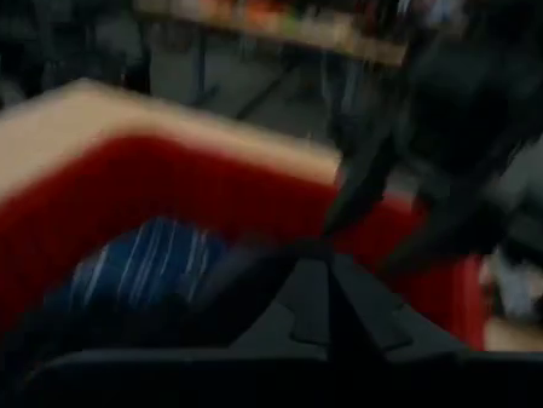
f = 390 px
How far is the surface at column 541, row 204 from where the picture was taken? Measure in cm. Roughly is fine. Answer: 21 cm
Which of the surface at column 402, row 51 and the surface at column 33, row 231 is at the front, depth-wise? Answer: The surface at column 33, row 231
Distance of the surface at column 110, row 61 from the lens? Measure in cm. Roughly is fine. Answer: 217 cm
